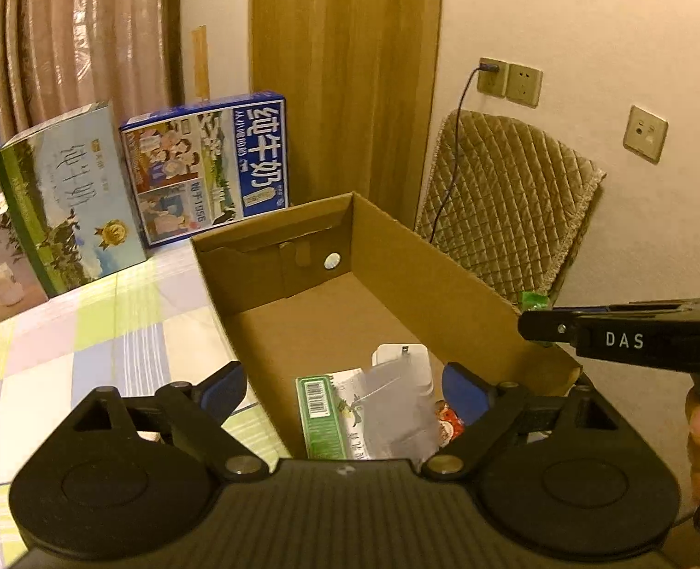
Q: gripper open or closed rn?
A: It's open
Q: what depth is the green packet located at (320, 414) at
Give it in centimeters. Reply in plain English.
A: Maybe 27.2 centimetres.
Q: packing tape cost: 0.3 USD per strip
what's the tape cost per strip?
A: The tape costs 0.3 USD per strip.
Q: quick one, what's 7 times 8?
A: It's 56
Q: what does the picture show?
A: A gripper's view into an open cardboard box holding a few small packages, beside a table with a checked cloth.
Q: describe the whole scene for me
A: A black two-jawed gripper is over an open brown cardboard box with a few small items in it, next to a table with a checked cloth. Two printed cartons with Chinese text stand at the back of the table. Behind are a quilted chair back, a wooden door-like panel and a wall with sockets, and a black device marked DAS pokes in from the right.
